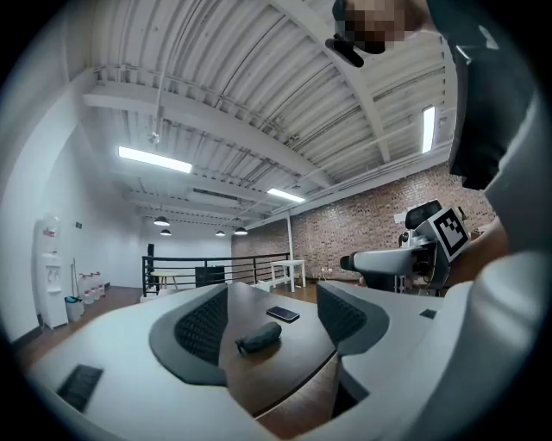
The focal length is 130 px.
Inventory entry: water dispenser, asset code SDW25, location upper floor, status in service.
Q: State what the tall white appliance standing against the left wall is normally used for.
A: It is normally used to dispense drinking water.
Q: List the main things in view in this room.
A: In view are a wooden table with a phone and a dark case on it, a water dispenser, a black railing, ceiling lights, a brick wall and part of a person.
Q: Work out how far the spot at 163,212 is from the camera's viewpoint.
A: I'd estimate 4.77 m.
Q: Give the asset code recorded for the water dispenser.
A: SDW25
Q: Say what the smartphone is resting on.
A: The wooden table
Q: Find the distance between the spot at 220,230 and the camera.
A: The spot at 220,230 sits about 6.15 m away.
Q: Tell me if the spot at 250,103 is beyond 0.69 m from the camera. Return a boolean.
A: True
Q: Is the camera closer to the pouch at 259,337 than to the spot at 237,184? Return a boolean.
A: True
